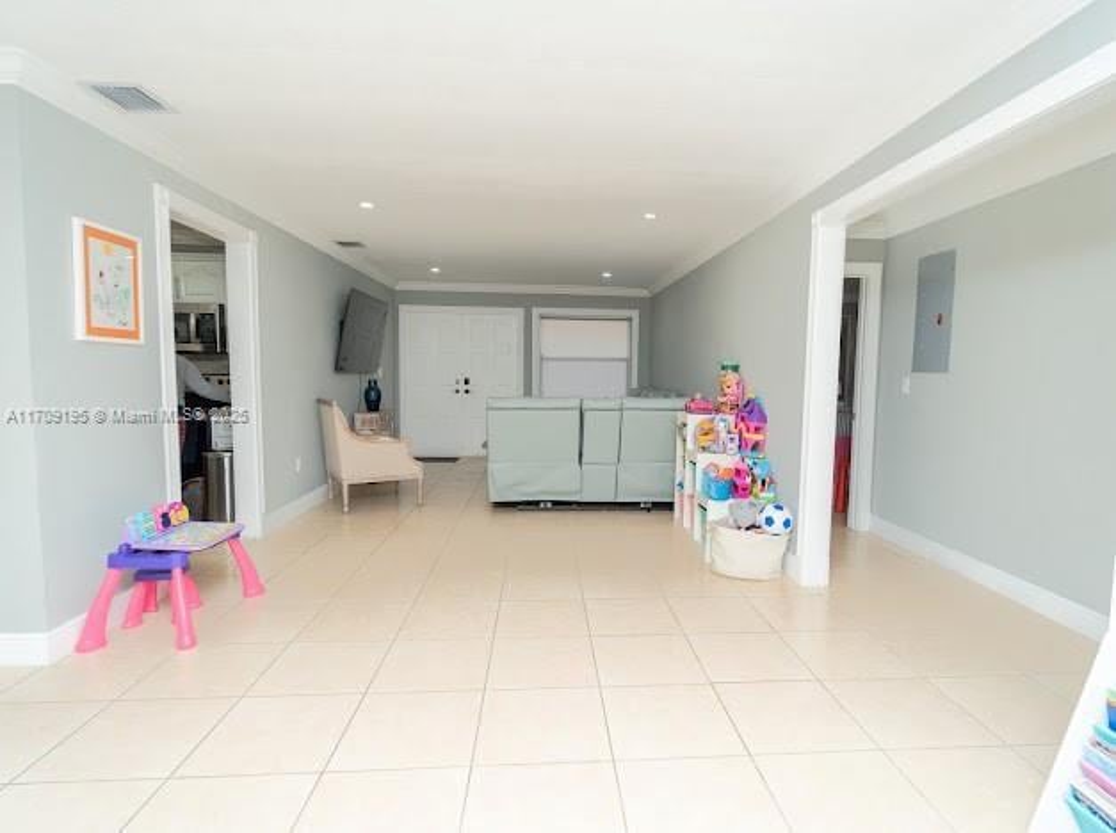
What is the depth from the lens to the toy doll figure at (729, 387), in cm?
415.6
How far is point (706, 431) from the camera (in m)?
4.10
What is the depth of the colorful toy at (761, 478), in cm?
368.2
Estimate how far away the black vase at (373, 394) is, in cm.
645.3
